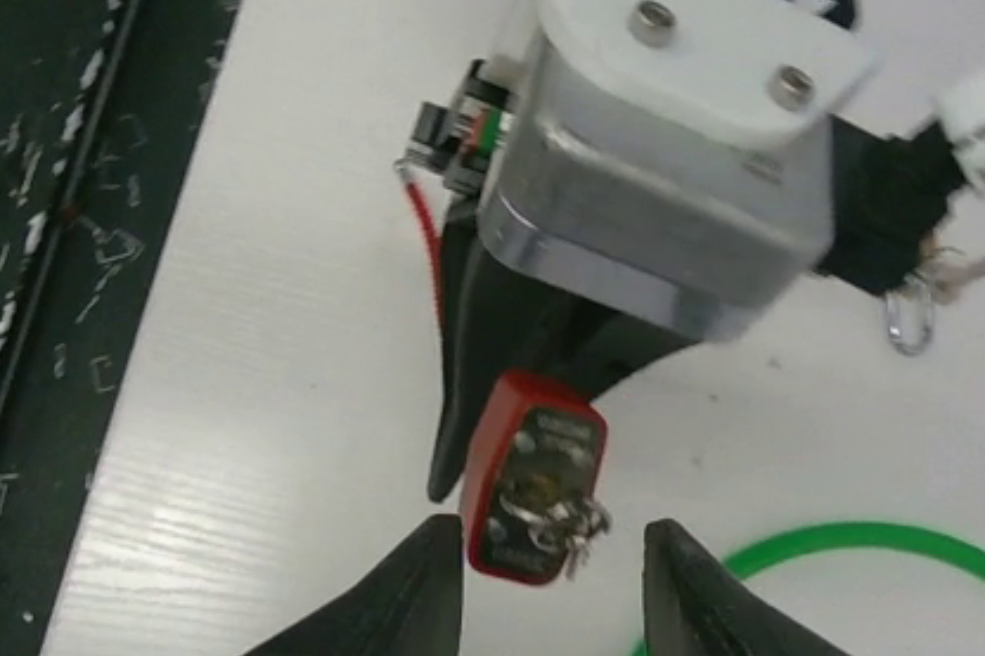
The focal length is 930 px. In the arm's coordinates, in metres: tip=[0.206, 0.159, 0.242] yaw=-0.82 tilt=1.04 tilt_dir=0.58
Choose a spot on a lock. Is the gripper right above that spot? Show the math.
Lock: pixel (533, 517)
Where the gripper would land: (533, 544)
Gap right in the picture ≈ -0.001 m
Gap up in the picture ≈ 0.005 m
Picture right, in the arm's axes = (cos(yaw), sin(yaw)) = (cos(-0.82), sin(-0.82)) = (0.682, -0.731)
Picture up, in the arm's axes = (-sin(yaw), cos(yaw)) = (0.731, 0.682)
Move = gap right × picture right + gap up × picture up = -0.001 × (0.682, -0.731) + 0.005 × (0.731, 0.682) = (0.003, 0.004) m
Target = tip + move = (0.206, 0.159) + (0.003, 0.004) = (0.209, 0.163) m
Distance to move = √(0.003² + 0.004²) = 0.005 m
Lined up (within 0.02 m)? 0.005 < 0.02, so yes
